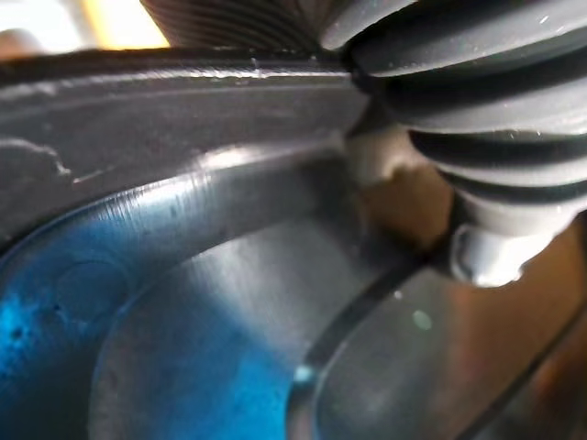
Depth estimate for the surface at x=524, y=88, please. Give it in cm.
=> 5.0 centimetres from the camera.
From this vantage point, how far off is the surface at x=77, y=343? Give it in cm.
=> The depth is 6.8 centimetres.
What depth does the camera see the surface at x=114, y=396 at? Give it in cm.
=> About 7.6 centimetres from the camera.
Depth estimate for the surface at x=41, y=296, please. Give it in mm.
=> The depth is 62 millimetres.
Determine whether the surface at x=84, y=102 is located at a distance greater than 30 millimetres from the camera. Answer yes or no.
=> yes
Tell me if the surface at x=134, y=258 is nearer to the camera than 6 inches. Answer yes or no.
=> yes
